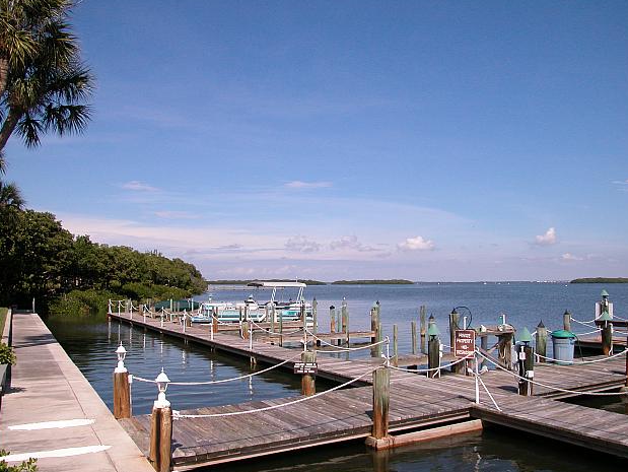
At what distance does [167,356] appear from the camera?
28.9 metres

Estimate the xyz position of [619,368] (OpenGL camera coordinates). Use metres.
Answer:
(9.87, -4.29, -19.23)

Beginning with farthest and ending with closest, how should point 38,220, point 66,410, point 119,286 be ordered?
1. point 119,286
2. point 38,220
3. point 66,410

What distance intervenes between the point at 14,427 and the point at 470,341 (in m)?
11.0

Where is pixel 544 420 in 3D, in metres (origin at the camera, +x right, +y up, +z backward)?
(4.85, -3.89, -12.53)

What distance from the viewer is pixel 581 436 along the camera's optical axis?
456 inches

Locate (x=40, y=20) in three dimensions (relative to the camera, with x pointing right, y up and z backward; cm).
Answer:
(-953, 749, -2078)

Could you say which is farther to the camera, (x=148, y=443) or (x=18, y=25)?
(x=18, y=25)

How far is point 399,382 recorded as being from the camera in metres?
16.9

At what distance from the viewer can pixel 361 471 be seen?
451 inches

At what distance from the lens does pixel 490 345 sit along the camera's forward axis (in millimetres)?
36959

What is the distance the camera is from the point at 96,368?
2431 centimetres

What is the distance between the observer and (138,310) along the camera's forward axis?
2140 inches

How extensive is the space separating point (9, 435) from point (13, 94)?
46.6 ft

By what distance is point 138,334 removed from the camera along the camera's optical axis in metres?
39.1

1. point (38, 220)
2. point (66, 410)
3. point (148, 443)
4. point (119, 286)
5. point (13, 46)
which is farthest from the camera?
point (119, 286)

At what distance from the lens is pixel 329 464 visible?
11.8 m

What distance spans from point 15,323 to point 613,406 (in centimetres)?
3153

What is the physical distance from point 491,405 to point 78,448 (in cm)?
902

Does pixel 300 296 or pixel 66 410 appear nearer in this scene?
pixel 66 410

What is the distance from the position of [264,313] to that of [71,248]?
23.1 meters

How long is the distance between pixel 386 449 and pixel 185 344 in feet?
74.2
